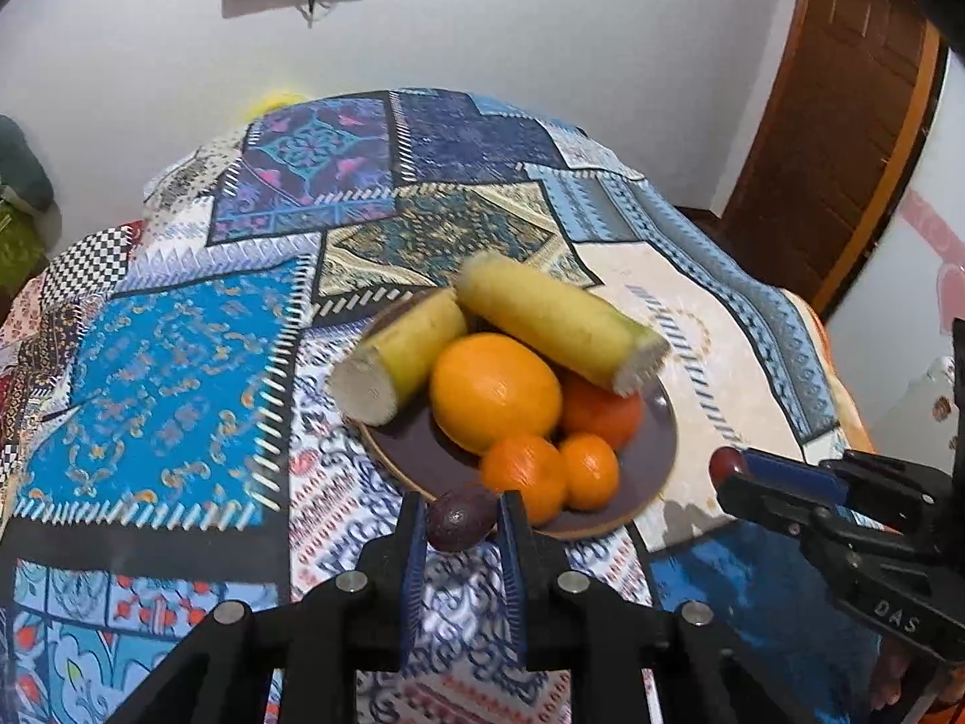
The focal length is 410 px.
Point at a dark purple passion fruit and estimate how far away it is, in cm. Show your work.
Position in the image: (461, 518)
Opposite edges: (452, 490), (473, 545)
Apparent size = sqrt((473 - 452)^2 + (545 - 490)^2) = 59 px
Physical size: about 1.8 cm
Depth = focal length * physical size / apparent size = 410 * 1.8 / 59 = 12.5 cm
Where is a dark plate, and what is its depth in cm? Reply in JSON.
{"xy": [654, 451], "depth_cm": 21.5}
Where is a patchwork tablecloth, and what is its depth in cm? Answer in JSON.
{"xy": [165, 404], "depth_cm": 19.9}
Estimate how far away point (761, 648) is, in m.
0.15
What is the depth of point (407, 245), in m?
0.34
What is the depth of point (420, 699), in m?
0.13
